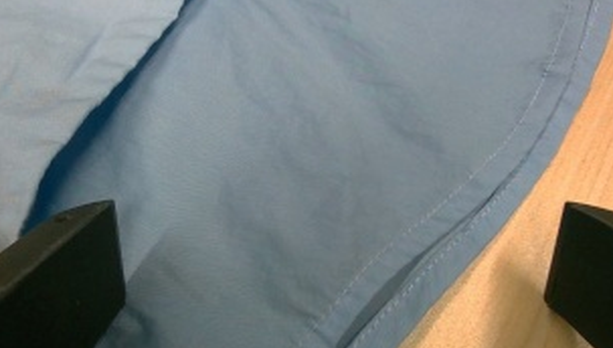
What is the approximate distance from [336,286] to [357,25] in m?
0.081

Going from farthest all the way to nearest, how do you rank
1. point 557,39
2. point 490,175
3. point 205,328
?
point 557,39 → point 490,175 → point 205,328

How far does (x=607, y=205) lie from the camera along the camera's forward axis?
0.107 meters

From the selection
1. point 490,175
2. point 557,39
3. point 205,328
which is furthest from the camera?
point 557,39

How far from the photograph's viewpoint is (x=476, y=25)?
13.6 centimetres

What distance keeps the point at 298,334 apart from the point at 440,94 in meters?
0.075

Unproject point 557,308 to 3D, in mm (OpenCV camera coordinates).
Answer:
(52, 28, 92)

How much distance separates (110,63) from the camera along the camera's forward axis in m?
0.110

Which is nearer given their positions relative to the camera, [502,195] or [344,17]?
[502,195]

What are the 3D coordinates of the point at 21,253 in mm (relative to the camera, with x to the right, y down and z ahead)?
(-41, 11, 61)

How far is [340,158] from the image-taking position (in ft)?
0.366

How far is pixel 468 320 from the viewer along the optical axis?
0.093m

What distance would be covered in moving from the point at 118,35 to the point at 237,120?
0.039 metres

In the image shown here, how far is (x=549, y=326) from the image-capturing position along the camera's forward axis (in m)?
0.093

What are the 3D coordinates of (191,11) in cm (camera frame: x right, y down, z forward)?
(-3.5, -5.0, 13.5)

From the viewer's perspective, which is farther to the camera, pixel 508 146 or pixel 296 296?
pixel 508 146

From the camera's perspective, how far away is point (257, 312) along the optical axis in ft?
0.298

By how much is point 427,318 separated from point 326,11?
0.095m

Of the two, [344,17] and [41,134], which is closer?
[41,134]

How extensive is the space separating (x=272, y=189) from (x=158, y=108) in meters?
0.039

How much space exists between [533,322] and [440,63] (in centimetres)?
7.3

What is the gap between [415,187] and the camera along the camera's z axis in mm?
107

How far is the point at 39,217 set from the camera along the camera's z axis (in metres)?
0.092
